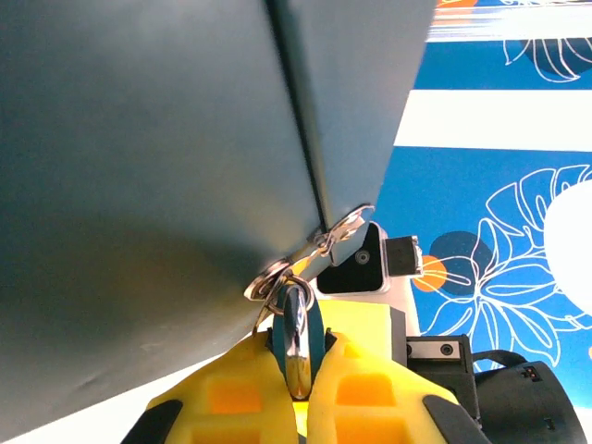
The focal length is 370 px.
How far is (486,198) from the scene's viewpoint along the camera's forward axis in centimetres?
63.5

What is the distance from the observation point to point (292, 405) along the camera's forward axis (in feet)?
0.20

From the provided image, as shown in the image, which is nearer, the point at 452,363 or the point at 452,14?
the point at 452,363

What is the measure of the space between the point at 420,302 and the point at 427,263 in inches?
2.76

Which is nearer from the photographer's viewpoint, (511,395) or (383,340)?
(383,340)

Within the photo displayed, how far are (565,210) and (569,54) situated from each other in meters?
0.29

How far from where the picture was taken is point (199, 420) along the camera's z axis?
0.06 meters

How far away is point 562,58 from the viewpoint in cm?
64.9

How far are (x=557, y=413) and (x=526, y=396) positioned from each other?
0.01m

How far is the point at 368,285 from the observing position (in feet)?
0.70

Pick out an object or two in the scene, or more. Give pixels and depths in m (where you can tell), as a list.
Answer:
- metal rings [278, 279]
- padlock [297, 327]: 0.077 m
- dark tin [157, 176]

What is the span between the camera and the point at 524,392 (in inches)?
8.26

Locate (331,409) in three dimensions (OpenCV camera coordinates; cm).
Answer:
(0.6, 3.1, 6.0)

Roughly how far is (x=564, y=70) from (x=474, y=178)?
0.25m

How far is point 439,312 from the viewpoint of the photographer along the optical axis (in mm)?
619

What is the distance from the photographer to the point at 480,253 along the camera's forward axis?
0.62 m

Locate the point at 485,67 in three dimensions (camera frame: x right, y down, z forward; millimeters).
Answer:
(351, -285, 670)

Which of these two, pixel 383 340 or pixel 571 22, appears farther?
pixel 571 22
